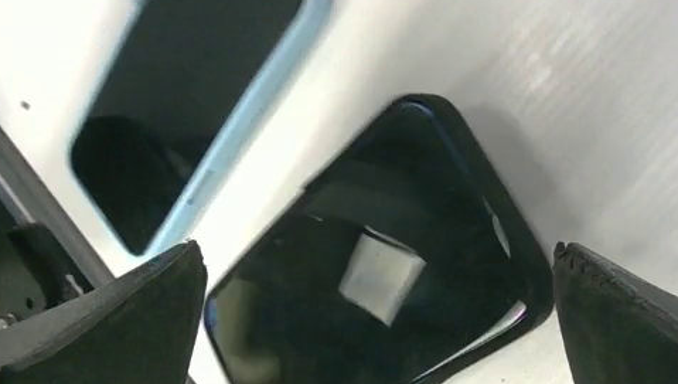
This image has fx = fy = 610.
From where the camera sits, does pixel (61, 24) lie nearer than the black phone at pixel (339, 340)? Yes or no? -> No.
What's the depth of pixel (201, 184) in this frame (inches)? Reply in plain English. -> The estimated depth of pixel (201, 184) from the camera is 10.0in.
closest to cam between pixel (12, 292) and pixel (138, 38)? Reply in plain English. -> Between pixel (138, 38) and pixel (12, 292), the nearer to the camera turns out to be pixel (138, 38).
Can you tell how far pixel (354, 135) is from the camera (inches)? Reply in plain English. -> The depth of pixel (354, 135) is 8.8in.
